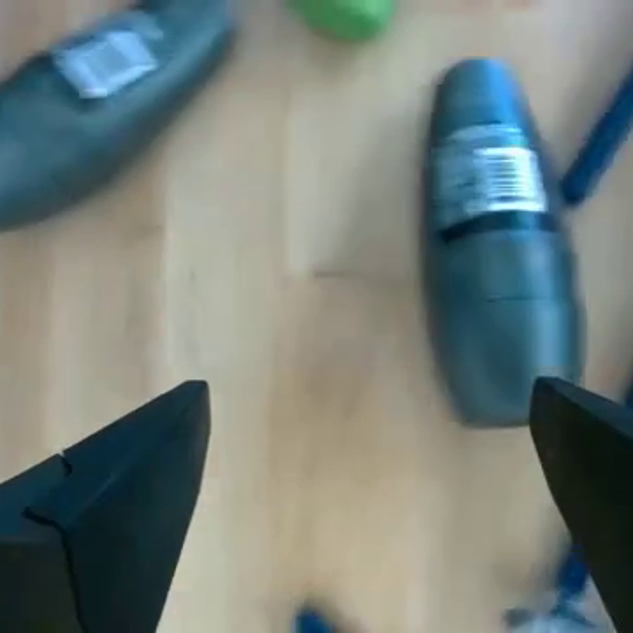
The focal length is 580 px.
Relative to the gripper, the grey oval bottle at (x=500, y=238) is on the right.
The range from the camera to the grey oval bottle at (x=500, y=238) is 6.1 inches.
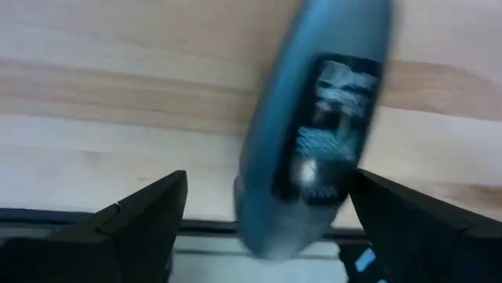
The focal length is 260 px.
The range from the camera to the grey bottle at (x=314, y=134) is 3.1 inches.
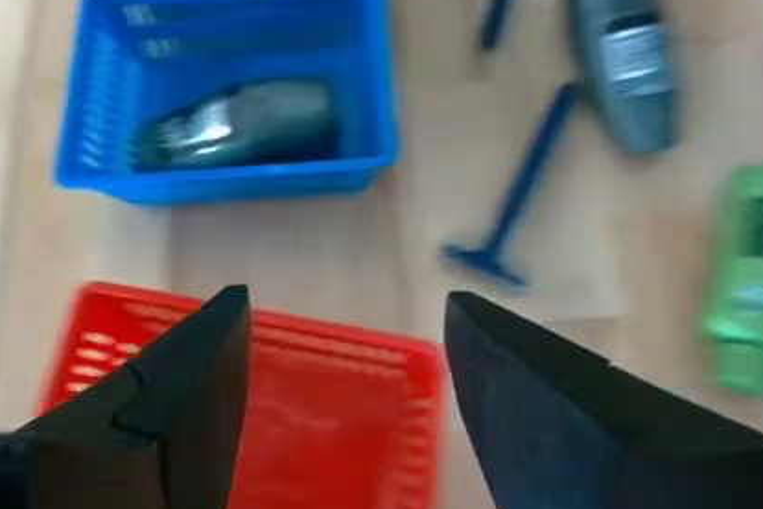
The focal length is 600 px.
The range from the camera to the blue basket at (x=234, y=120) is 11.3 inches.
